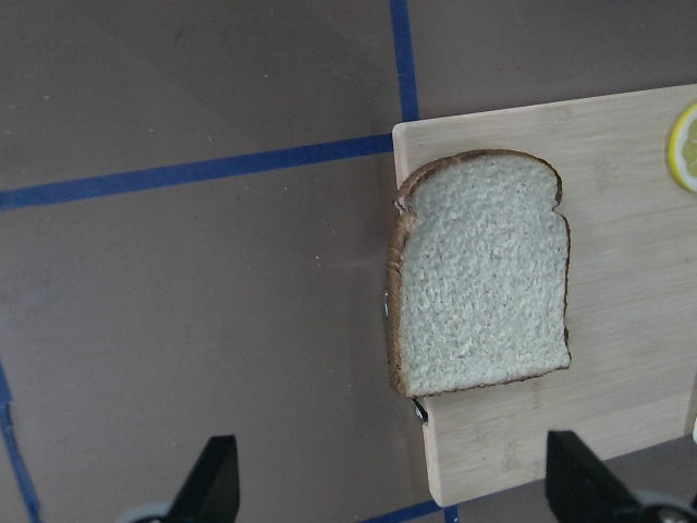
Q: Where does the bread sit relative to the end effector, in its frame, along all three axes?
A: It's 0.060 meters right, 0.048 meters up and 0.134 meters forward.
